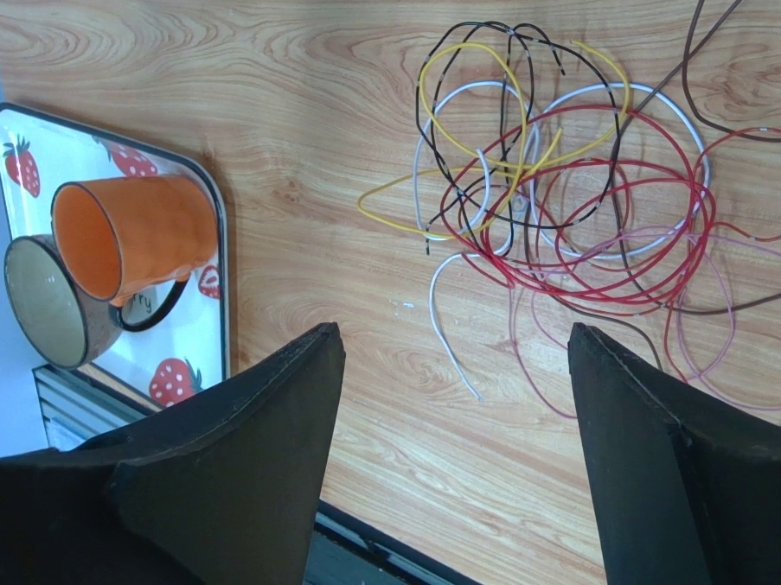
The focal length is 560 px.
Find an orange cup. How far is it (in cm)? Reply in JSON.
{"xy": [135, 223], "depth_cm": 39.5}
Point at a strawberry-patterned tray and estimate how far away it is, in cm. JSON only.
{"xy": [61, 151], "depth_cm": 54.5}
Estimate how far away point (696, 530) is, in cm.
6.9
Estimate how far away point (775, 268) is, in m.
0.27
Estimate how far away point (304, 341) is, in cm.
12.6
